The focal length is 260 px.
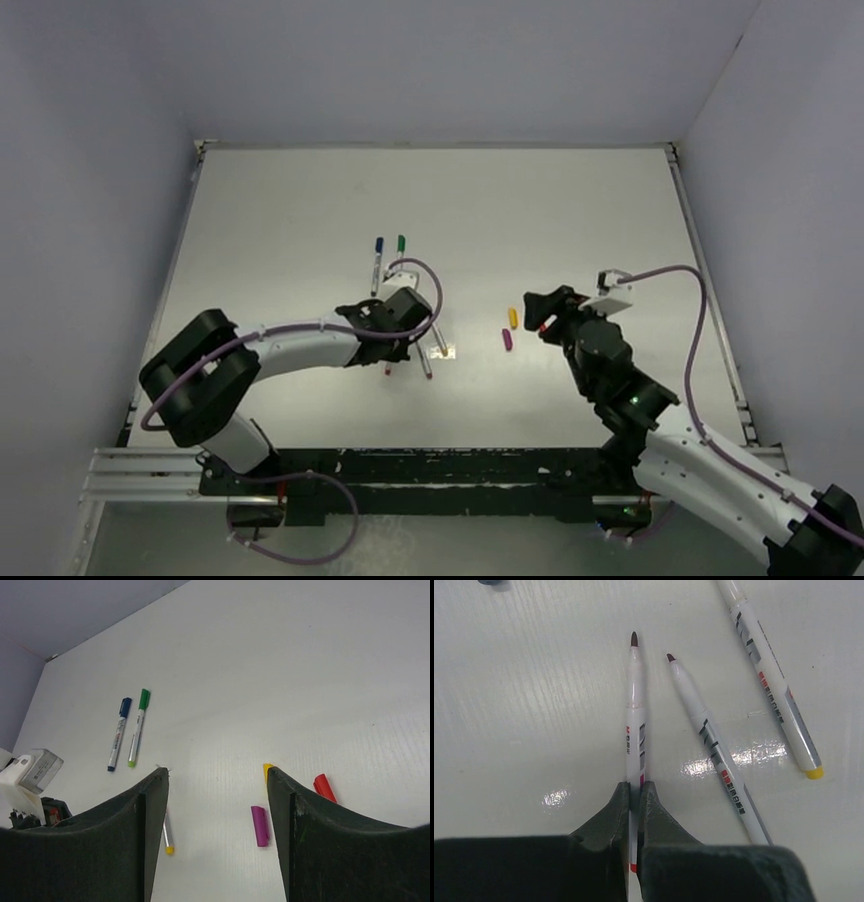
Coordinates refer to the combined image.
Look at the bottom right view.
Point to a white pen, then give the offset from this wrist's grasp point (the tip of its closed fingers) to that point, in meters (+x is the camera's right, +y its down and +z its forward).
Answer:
(635, 708), offset (0.000, -0.042, -0.023)

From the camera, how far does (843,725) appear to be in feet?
0.45

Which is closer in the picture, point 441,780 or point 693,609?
point 693,609

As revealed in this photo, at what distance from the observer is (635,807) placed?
0.359 ft

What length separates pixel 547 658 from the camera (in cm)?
12.4

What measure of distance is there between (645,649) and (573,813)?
0.10m

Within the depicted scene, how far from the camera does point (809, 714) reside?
0.439 ft

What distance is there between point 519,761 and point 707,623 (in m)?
0.12

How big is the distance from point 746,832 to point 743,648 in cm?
10.3

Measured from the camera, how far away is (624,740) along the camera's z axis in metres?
0.14

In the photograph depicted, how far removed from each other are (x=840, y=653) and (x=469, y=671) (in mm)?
180

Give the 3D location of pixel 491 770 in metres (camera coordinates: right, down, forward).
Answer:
(-0.087, 0.015, 0.141)

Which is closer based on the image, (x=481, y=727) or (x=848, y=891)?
(x=481, y=727)

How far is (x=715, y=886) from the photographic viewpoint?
3.0cm

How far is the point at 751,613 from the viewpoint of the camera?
113mm

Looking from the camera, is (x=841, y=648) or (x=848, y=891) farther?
(x=848, y=891)

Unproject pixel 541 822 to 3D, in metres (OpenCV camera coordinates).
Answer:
(-0.065, 0.046, 0.151)

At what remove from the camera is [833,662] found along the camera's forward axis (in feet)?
0.41
